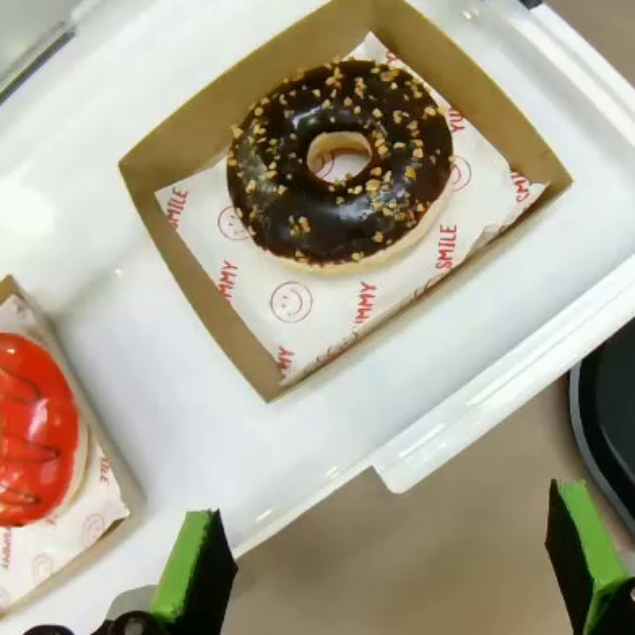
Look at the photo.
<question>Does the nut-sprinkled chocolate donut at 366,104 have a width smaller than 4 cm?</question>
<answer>No</answer>
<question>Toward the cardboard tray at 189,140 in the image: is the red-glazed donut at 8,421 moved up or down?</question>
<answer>Up</answer>
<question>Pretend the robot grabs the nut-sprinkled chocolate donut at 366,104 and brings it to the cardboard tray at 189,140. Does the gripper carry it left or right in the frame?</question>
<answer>Left</answer>
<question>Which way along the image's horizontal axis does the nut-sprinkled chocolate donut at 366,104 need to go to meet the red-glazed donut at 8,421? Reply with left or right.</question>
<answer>Left</answer>
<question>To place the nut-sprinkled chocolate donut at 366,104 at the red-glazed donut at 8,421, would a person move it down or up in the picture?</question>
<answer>Down</answer>
